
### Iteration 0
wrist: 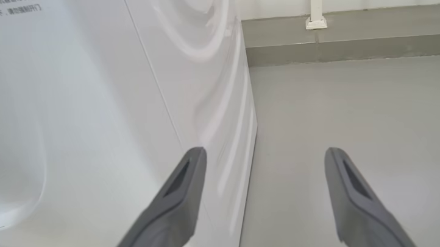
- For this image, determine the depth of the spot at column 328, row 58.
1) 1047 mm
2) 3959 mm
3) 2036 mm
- 1
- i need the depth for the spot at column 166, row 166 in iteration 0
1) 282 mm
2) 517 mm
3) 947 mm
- 1
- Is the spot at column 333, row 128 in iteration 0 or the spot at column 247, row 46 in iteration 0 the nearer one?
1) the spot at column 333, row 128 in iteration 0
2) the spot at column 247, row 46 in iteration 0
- 1

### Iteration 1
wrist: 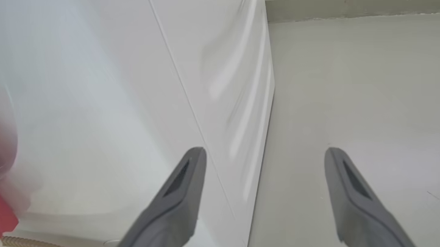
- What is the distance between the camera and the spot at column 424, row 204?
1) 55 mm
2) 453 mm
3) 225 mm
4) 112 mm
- 2
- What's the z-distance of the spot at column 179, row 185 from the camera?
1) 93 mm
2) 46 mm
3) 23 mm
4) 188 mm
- 1
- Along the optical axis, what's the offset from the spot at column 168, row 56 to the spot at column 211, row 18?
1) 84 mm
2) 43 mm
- 1
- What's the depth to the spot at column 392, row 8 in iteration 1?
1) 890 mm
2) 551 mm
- 1
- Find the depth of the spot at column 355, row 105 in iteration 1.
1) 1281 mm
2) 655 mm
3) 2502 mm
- 2

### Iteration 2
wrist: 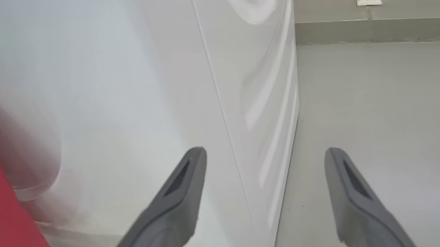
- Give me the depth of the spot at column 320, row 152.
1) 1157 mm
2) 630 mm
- 2
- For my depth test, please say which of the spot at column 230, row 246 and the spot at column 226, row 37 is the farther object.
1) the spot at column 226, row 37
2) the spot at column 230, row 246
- 2
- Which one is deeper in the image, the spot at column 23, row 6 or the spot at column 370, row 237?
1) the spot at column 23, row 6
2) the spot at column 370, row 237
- 1
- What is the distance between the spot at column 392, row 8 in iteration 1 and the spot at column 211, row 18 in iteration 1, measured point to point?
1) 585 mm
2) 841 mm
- 2
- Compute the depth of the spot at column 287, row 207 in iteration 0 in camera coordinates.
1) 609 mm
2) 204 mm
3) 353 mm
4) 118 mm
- 1
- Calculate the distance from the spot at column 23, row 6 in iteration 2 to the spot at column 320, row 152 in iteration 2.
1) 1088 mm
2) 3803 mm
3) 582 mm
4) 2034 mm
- 3
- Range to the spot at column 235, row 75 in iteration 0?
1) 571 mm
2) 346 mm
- 1
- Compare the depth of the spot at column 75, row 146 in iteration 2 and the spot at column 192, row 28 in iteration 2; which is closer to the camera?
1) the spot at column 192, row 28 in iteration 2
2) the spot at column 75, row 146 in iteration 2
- 1
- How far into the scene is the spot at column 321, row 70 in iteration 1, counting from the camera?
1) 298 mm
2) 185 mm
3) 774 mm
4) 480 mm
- 3
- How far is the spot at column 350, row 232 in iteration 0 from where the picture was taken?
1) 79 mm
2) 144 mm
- 1
